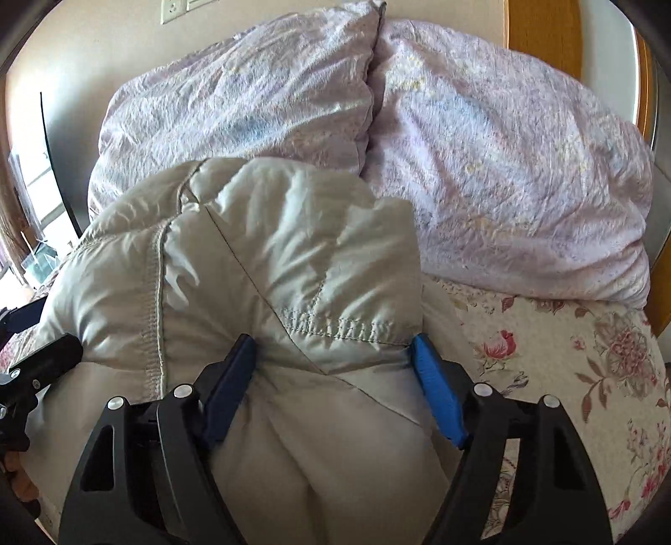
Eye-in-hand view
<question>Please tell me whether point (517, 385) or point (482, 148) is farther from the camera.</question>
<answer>point (482, 148)</answer>
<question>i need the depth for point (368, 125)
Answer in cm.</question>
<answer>30.6</answer>
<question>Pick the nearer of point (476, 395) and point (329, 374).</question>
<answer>point (476, 395)</answer>
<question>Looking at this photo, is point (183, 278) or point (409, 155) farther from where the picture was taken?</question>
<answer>point (409, 155)</answer>
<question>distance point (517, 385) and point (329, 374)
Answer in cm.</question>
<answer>17.3</answer>
